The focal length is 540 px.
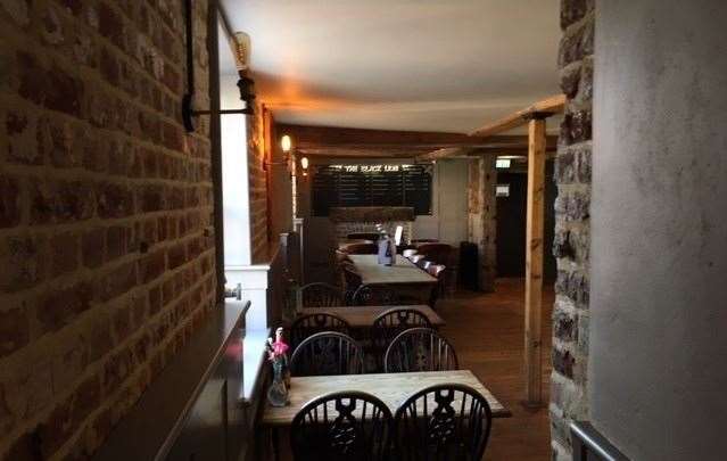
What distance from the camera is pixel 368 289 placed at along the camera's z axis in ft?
16.9

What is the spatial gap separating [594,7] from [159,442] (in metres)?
1.29

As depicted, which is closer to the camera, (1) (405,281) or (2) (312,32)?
(2) (312,32)

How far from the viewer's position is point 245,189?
129 inches

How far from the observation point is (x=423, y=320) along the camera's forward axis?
398 centimetres

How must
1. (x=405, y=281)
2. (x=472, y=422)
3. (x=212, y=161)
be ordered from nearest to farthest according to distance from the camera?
(x=212, y=161) → (x=472, y=422) → (x=405, y=281)

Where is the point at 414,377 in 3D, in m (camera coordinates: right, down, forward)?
(0.28, 0.81, 2.94)

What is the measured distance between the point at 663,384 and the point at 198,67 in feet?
5.36

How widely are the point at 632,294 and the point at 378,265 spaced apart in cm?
535

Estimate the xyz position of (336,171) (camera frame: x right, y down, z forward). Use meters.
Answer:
(-0.53, -1.15, 10.45)

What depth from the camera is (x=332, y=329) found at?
3.98m

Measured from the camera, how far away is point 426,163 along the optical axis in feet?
34.2

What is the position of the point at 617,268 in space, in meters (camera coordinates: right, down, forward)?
(0.52, 0.08, 1.09)

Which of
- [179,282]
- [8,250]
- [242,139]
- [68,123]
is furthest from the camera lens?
[242,139]

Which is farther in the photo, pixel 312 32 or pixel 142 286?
pixel 312 32

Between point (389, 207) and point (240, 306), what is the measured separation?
27.4ft

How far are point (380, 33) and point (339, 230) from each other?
7.83m

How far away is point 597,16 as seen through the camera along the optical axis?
1.17 m

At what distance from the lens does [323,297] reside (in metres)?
5.64

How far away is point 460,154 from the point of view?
29.5 ft

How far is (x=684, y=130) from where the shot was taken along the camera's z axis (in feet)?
2.86

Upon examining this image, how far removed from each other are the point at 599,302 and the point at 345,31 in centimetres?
185

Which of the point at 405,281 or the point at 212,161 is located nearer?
the point at 212,161
